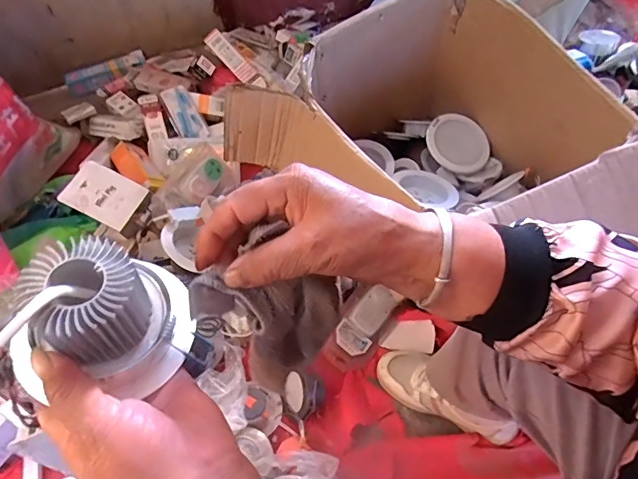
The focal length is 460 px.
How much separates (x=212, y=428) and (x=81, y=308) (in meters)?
0.10

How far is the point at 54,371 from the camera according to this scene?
0.798ft

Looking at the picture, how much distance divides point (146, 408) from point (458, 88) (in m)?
0.93

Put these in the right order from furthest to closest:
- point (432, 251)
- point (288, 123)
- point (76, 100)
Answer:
point (76, 100) > point (288, 123) > point (432, 251)

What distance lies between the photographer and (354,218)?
255mm

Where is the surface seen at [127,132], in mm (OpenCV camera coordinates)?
(-460, -258, 1113)

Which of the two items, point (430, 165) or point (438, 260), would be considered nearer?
point (438, 260)

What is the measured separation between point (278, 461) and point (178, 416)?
1.548 ft

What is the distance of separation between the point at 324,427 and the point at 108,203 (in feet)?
1.86

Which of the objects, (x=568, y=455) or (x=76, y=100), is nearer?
(x=568, y=455)

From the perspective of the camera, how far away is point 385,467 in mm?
724

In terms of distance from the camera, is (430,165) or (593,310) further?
(430,165)

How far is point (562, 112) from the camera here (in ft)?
2.71

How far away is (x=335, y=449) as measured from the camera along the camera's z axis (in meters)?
0.74

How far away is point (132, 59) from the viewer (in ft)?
4.53

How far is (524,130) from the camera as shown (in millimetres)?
942

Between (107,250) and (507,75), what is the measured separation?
0.83 meters

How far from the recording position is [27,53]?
1.25 metres

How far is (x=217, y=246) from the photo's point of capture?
0.27m

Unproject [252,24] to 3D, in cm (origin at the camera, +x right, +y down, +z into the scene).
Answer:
(-20.7, -67.0, 144.3)

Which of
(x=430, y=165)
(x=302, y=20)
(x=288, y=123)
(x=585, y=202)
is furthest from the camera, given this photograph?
(x=302, y=20)

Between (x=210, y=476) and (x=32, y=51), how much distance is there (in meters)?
1.39

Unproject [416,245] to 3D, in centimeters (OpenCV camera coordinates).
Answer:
(5.6, 0.3, 26.6)
